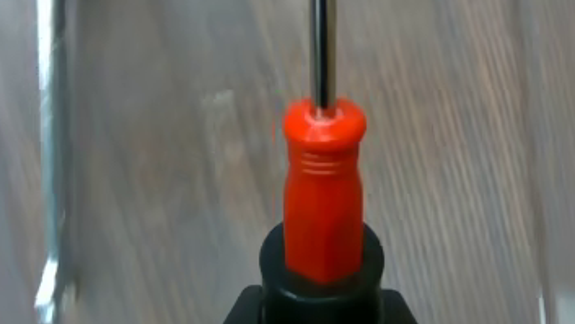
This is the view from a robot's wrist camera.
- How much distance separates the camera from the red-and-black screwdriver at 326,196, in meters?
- 0.066 meters
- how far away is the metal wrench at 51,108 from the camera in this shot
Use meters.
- 0.164 meters
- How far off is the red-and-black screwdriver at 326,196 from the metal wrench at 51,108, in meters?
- 0.127 meters
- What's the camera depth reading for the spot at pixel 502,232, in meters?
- 0.168 meters
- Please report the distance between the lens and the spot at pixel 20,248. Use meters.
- 0.175 meters
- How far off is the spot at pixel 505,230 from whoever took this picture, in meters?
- 0.168 meters
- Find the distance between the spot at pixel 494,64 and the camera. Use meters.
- 0.157 meters
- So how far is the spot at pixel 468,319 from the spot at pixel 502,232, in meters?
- 0.032 meters
